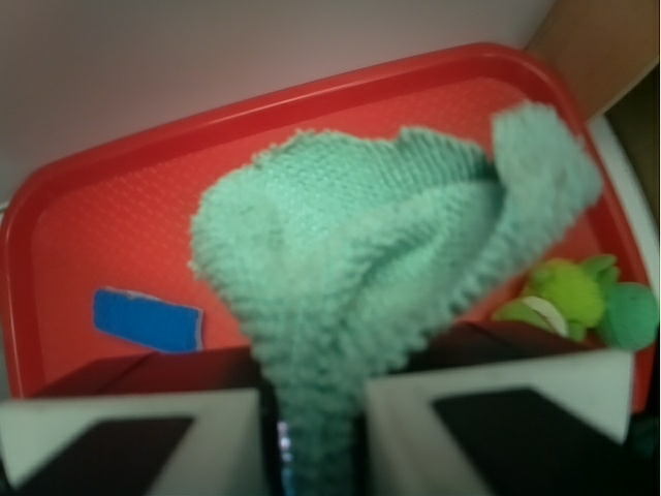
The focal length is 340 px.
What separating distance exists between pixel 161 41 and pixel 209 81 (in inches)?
1.42

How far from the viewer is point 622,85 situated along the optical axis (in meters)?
0.181

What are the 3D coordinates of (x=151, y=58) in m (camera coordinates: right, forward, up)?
(-0.091, 0.183, 0.109)

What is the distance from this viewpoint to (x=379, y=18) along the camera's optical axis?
7.75 inches

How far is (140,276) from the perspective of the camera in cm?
21.0

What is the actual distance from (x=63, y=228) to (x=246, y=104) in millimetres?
148

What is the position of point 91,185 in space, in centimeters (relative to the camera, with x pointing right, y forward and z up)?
(-15.1, 22.4, 4.6)

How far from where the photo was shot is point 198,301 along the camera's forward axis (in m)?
0.206

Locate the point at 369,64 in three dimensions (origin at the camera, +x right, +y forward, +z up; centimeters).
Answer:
(3.7, 22.6, 12.7)

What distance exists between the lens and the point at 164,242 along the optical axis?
0.214 metres

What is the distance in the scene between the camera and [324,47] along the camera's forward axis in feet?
0.678

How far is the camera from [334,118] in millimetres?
228

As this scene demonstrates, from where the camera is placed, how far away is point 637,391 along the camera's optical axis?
0.184m

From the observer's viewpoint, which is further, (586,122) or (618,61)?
(586,122)

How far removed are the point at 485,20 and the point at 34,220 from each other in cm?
33.3

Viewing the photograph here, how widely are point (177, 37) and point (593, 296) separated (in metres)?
0.264

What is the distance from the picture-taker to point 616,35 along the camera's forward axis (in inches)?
6.74

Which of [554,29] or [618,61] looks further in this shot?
[554,29]

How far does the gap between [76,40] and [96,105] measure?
0.151 feet

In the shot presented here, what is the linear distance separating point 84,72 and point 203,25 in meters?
0.073
